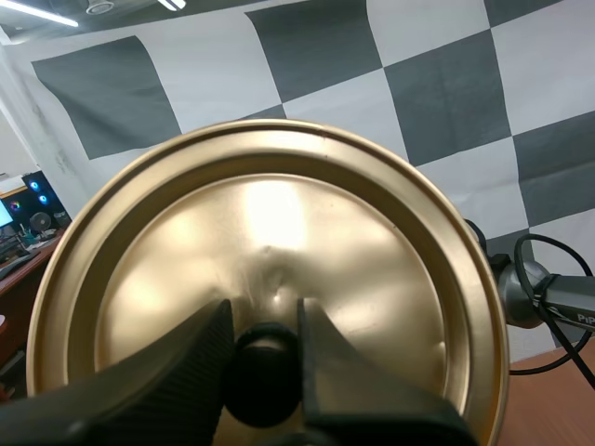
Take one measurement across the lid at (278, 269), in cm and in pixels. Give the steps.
Physical size ~ 17.1 cm
Edge pixels: (60, 245), (495, 294)
Apparent size = sqrt((495 - 60)**2 + (294 - 245)**2) = 438 px
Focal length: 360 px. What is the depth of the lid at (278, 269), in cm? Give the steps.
Distance from the camera = focal length * physical size / apparent size = 360 * 17.1 / 438 = 14.1 cm
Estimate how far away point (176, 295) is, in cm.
14.7
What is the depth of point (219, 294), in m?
0.146
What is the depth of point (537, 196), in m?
0.569
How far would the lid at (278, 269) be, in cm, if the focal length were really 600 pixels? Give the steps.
Distance from the camera = focal length * physical size / apparent size = 600 * 17.1 / 438 = 23.4 cm
